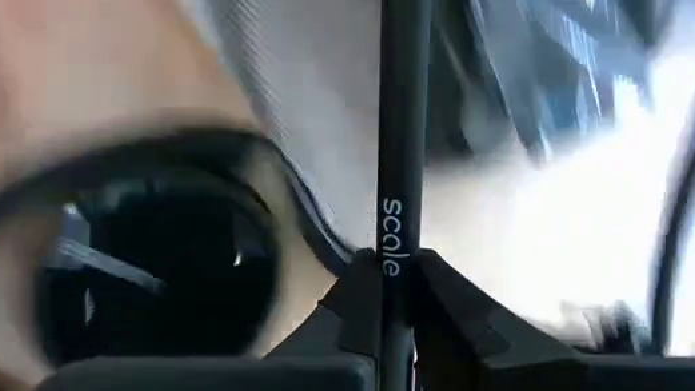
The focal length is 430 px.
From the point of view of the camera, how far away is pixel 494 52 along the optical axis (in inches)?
7.12

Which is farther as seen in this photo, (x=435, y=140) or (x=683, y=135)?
(x=683, y=135)

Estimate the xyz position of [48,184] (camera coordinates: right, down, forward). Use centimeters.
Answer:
(-9.0, -0.3, 13.4)

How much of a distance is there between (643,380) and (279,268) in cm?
13.3

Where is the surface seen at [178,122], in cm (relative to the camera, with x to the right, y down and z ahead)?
(-5.7, -2.5, 14.8)

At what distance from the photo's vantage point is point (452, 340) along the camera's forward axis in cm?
6.4

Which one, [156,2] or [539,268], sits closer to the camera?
[156,2]

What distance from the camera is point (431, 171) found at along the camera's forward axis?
180 millimetres

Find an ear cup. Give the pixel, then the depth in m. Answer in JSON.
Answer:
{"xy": [159, 271], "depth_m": 0.142}

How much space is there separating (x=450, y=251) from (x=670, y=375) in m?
0.150

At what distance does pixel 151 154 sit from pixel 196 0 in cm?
5.6

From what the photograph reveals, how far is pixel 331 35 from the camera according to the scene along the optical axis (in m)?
0.169

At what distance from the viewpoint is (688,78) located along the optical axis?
0.234 metres

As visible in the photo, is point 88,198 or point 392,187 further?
point 88,198

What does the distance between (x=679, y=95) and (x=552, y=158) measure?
99mm

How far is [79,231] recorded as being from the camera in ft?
0.445

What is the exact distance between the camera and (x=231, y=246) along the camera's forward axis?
0.150m

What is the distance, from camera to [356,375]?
34mm
